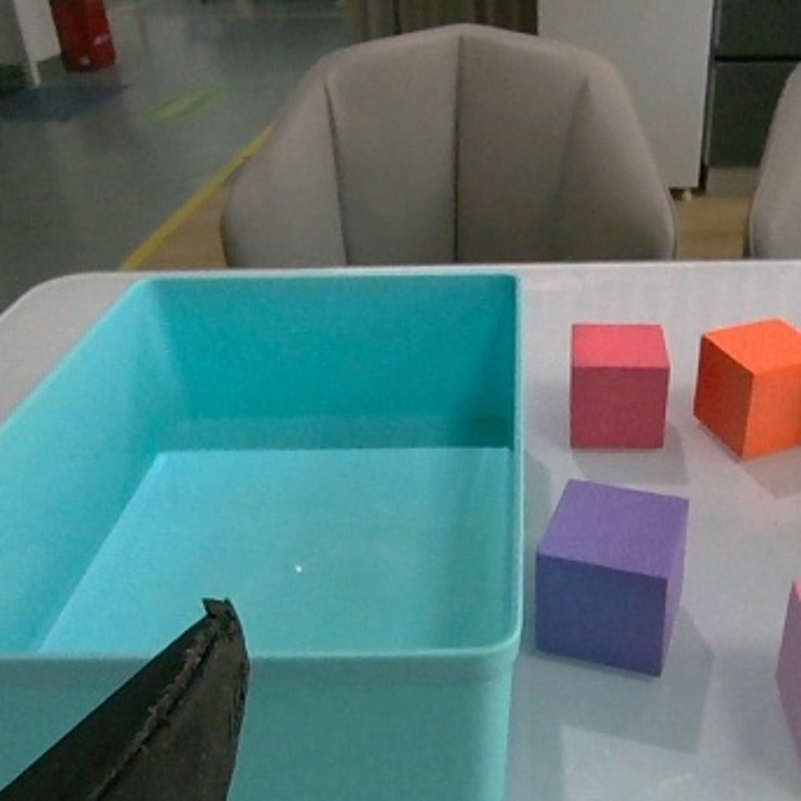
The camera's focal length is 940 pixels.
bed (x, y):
Bed not visible.
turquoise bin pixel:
(x=272, y=634)
